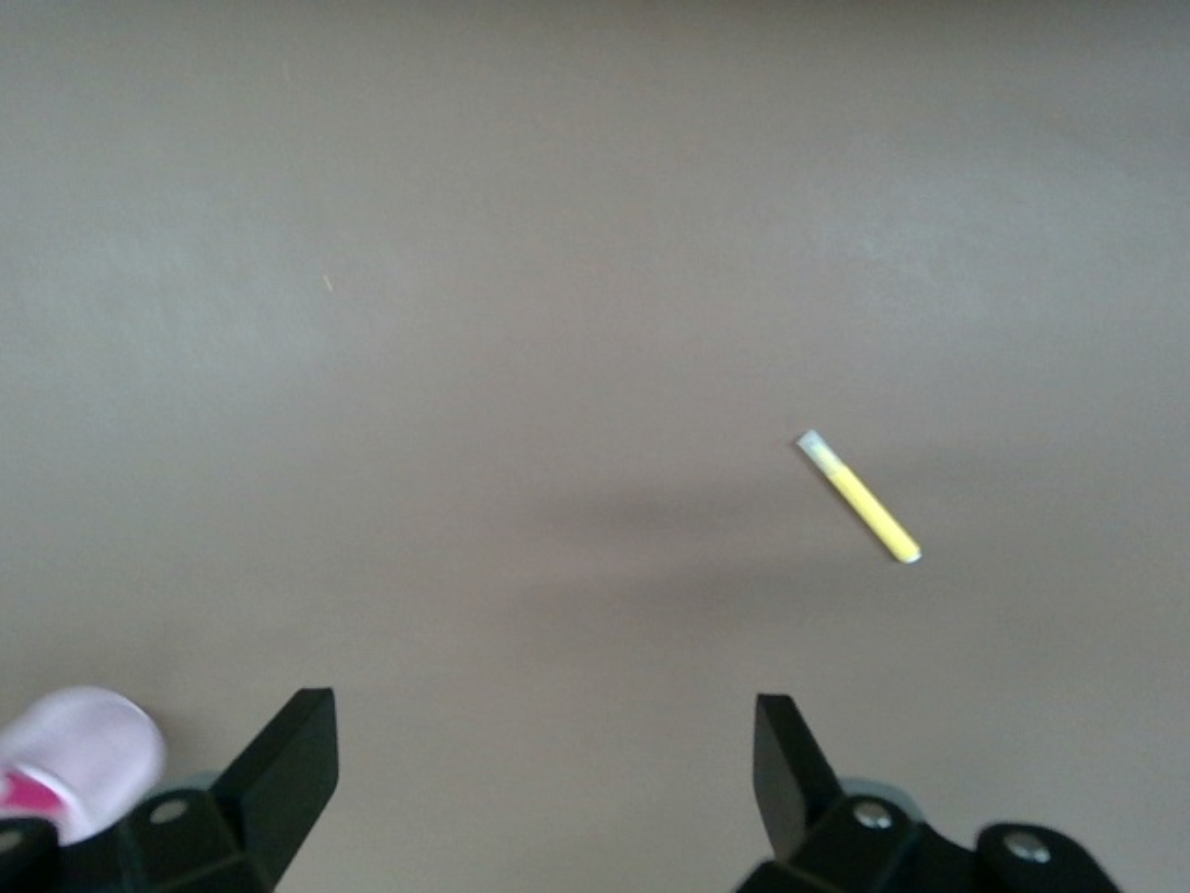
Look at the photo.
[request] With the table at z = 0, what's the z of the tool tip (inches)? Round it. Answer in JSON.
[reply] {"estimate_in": 14}
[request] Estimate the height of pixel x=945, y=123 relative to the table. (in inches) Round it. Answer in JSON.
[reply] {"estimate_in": 0}
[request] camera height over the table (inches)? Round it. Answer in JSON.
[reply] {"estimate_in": 20}
